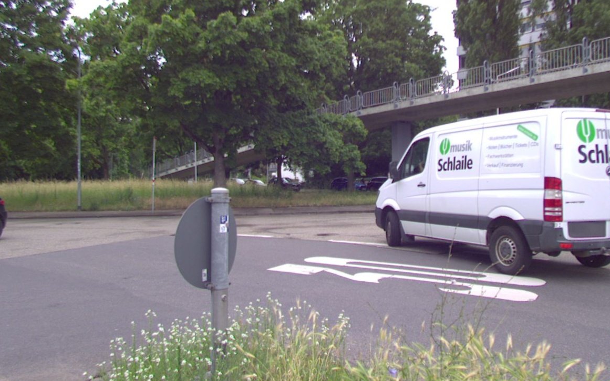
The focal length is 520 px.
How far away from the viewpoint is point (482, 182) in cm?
798

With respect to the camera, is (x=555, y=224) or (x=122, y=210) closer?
(x=555, y=224)

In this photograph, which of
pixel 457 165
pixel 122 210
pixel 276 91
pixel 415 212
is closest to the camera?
pixel 457 165

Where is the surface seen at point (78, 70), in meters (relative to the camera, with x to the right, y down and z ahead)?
(-10.30, -5.34, 24.08)

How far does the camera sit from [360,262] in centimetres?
882

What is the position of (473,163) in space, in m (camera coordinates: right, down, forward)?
(2.67, -0.41, 8.22)

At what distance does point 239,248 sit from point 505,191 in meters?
5.32

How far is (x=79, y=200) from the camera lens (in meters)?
24.1

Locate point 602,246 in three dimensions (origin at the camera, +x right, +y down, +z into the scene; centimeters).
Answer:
(380, 70, 661)

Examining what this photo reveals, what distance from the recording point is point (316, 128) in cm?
2426

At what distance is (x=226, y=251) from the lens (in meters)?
10.3

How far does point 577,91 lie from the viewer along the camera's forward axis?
21.5 m

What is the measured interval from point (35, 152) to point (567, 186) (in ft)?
78.0

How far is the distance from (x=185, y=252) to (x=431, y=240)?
468 cm

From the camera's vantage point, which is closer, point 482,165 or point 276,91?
point 482,165

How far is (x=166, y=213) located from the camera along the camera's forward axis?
75.9 feet

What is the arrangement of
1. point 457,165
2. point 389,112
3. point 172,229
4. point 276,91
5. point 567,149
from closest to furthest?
point 567,149 → point 457,165 → point 172,229 → point 276,91 → point 389,112

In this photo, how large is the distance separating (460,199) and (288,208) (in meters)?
16.8

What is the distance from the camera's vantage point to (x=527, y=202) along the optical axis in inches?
282

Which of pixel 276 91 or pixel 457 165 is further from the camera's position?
pixel 276 91

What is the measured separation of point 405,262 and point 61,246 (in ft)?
24.3

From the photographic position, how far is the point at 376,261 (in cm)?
891

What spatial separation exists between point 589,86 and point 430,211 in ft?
52.3
